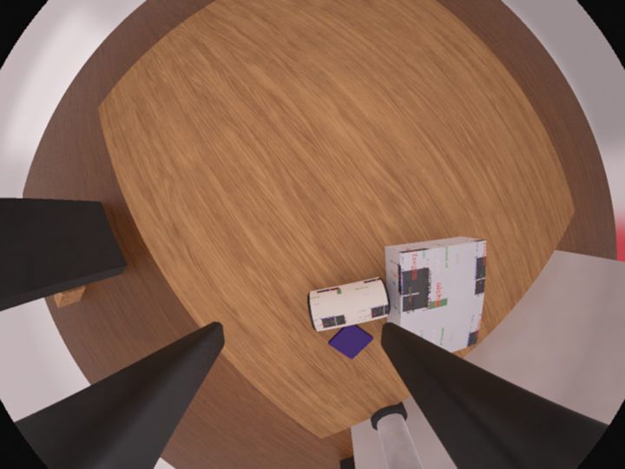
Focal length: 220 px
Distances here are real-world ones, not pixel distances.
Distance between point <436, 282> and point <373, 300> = 98 mm
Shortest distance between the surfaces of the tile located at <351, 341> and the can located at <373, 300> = 17 mm
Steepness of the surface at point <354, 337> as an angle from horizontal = 0 degrees
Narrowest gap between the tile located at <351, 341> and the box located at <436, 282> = 28 mm
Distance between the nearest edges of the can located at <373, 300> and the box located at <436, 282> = 10 mm
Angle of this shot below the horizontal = 86 degrees
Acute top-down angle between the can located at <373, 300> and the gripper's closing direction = 13 degrees
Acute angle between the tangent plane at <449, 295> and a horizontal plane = 0 degrees
